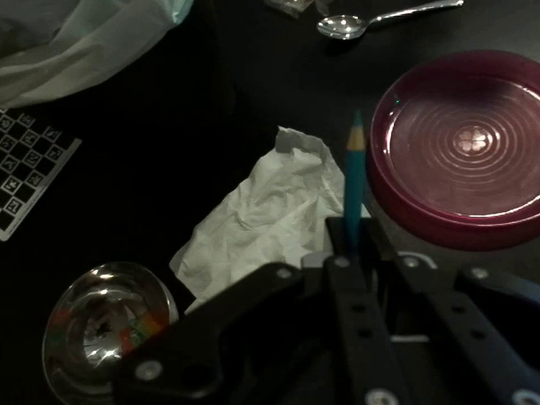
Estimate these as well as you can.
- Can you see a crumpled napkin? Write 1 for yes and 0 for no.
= 1
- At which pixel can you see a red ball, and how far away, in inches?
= Not in the image.
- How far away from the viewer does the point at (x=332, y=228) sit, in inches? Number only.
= 6.2
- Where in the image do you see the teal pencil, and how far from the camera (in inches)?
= (x=355, y=180), 6.0 inches
